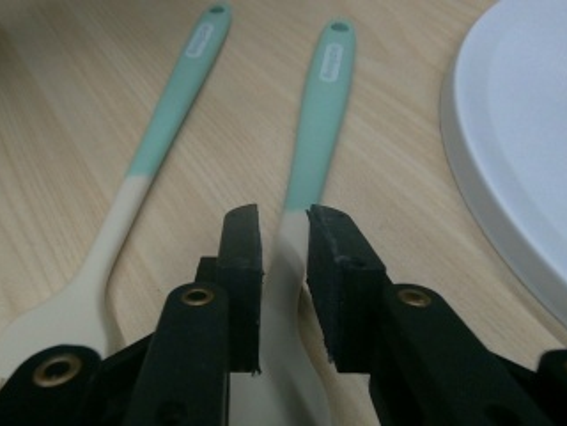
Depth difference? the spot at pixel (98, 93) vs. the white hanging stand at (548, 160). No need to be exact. 2 centimetres
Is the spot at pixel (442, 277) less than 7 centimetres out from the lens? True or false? false
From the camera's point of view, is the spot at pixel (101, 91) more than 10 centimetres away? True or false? true
